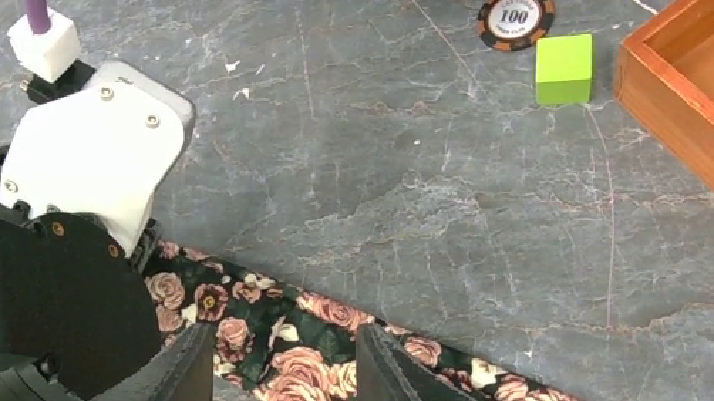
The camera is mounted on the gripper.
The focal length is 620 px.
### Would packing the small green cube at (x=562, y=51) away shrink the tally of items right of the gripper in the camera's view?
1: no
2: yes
2: yes

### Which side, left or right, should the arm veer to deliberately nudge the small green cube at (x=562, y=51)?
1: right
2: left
1: right

